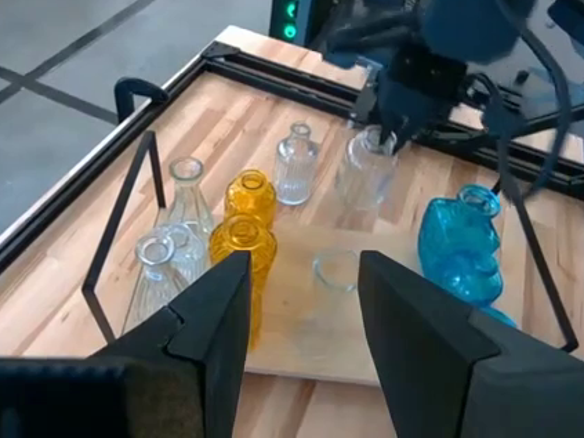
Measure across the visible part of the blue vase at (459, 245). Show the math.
Actual size ≈ 9.4 cm
Edges: (418, 247), (498, 245)
Size in pixels = sqrt((498 - 418)^2 + (247 - 245)^2) = 80 px
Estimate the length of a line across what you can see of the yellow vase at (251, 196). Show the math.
Actual size ≈ 6.0 cm
Edges: (226, 191), (276, 202)
Size in pixels = sqrt((276 - 226)^2 + (202 - 191)^2) = 51 px
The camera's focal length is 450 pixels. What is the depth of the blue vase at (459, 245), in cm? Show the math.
Distance = focal length * actual size / size in pixels = 450 * 9.4 / 80 = 52.9 cm
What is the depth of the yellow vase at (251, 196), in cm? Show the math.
Distance = focal length * actual size / size in pixels = 450 * 6.0 / 51 = 52.9 cm
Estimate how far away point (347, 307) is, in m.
0.53
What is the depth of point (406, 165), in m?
0.77
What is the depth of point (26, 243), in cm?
59.0
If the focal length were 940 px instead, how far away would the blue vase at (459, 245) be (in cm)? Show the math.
Distance = focal length * actual size / size in pixels = 940 * 9.4 / 80 = 110.5 cm
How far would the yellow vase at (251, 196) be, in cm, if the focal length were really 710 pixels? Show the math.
Distance = focal length * actual size / size in pixels = 710 * 6.0 / 51 = 83.5 cm
